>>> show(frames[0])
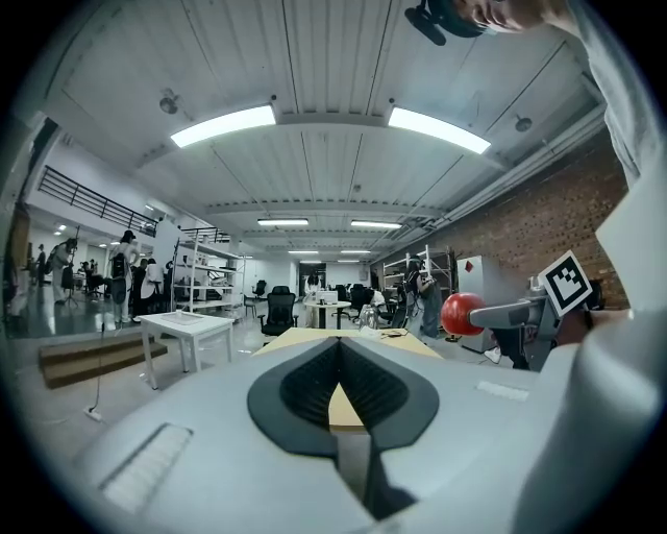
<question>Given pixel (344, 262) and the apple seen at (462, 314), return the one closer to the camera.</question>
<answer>Looks like the apple seen at (462, 314).</answer>
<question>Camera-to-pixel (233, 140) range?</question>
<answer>Its depth is about 1.48 m.</answer>
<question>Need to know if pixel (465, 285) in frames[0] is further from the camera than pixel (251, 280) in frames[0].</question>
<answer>No</answer>
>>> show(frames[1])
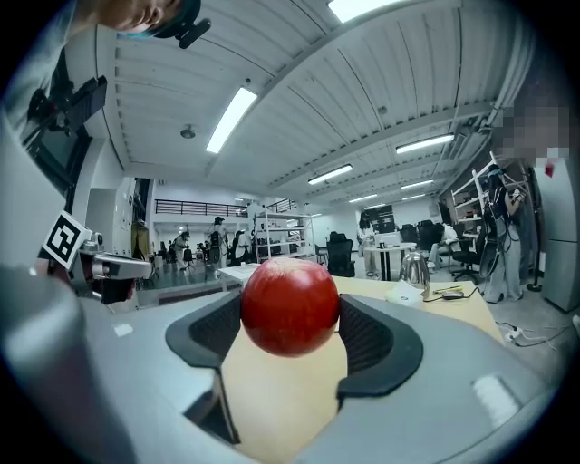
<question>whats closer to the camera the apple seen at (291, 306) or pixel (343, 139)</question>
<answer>That would be the apple seen at (291, 306).</answer>
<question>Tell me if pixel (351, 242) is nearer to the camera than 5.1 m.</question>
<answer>Yes</answer>
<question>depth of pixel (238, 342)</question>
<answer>Maybe 0.40 m.</answer>
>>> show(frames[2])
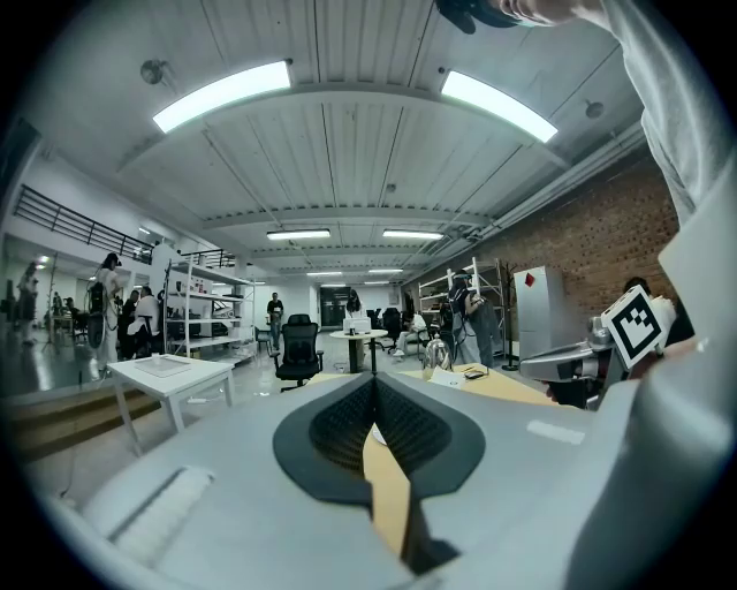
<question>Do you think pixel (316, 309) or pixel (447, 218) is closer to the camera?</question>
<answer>I'd say pixel (447, 218).</answer>
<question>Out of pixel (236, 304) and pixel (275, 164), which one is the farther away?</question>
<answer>My answer is pixel (236, 304).</answer>
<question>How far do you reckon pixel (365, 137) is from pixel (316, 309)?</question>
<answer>Around 4.46 m, point to point.</answer>
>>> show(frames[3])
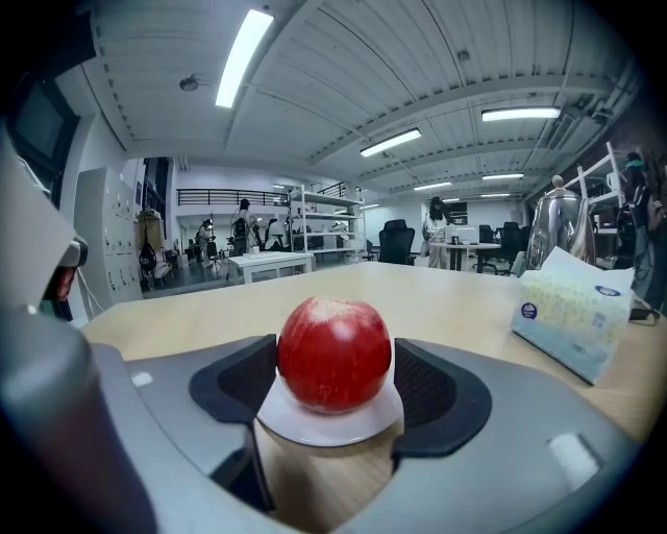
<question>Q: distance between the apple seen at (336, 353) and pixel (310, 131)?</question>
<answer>Best guess: 3.35 m.</answer>
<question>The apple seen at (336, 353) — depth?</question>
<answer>About 0.07 m from the camera.</answer>
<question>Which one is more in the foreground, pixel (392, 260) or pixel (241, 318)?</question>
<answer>Pixel (241, 318) is in front.</answer>
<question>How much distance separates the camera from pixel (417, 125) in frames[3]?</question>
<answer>Depth: 2.08 m.</answer>
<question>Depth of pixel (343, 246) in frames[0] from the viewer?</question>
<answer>5.26 m or so.</answer>
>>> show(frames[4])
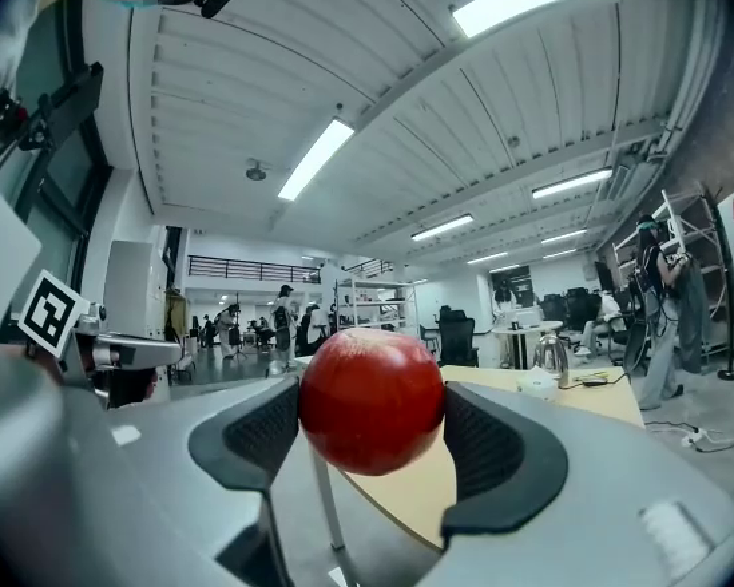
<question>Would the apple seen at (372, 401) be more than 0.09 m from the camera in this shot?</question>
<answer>No</answer>
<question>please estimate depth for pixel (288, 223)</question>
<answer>Approximately 3.38 m.</answer>
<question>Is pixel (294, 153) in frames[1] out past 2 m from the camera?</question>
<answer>Yes</answer>
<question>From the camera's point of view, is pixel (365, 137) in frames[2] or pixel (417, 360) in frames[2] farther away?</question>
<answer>pixel (417, 360) in frames[2]</answer>
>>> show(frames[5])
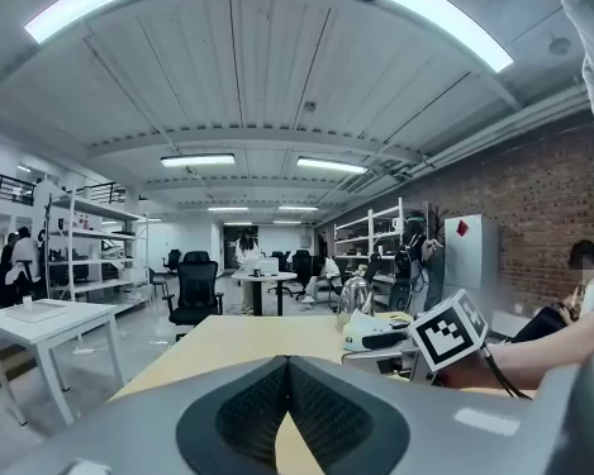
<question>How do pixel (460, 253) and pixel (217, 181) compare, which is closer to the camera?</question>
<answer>Pixel (460, 253) is nearer the lens.</answer>
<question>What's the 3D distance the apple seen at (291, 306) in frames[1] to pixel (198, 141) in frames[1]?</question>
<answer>Estimated: 2.85 m.</answer>
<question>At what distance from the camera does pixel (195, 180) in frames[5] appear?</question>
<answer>4.12 m.</answer>
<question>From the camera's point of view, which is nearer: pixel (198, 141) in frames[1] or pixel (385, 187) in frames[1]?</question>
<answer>Pixel (198, 141) in frames[1] is closer to the camera.</answer>
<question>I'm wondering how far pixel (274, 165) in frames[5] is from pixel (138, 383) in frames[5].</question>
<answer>Around 4.00 m, point to point.</answer>
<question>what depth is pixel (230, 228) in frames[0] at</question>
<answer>The depth is 4.13 m.</answer>
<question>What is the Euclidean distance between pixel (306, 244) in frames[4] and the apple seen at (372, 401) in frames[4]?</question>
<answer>My estimate is 4.15 m.</answer>
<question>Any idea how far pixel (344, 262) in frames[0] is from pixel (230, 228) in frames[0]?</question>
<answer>It comes to 3.98 m.</answer>
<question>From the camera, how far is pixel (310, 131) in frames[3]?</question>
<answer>It's roughly 2.36 m from the lens.</answer>
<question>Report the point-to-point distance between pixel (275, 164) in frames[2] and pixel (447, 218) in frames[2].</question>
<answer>Around 2.83 m.</answer>
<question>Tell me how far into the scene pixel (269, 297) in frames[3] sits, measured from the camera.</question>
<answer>Close to 0.35 m.</answer>
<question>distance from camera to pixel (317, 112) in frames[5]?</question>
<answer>The depth is 2.33 m.</answer>
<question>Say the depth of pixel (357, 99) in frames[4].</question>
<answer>1.28 m, roughly.</answer>
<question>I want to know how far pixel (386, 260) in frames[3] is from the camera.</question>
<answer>I'd say 2.13 m.</answer>
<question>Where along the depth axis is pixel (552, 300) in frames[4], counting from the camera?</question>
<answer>It's 3.78 m away.</answer>
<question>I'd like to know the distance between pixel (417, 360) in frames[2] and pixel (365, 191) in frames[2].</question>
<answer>~3.29 m</answer>
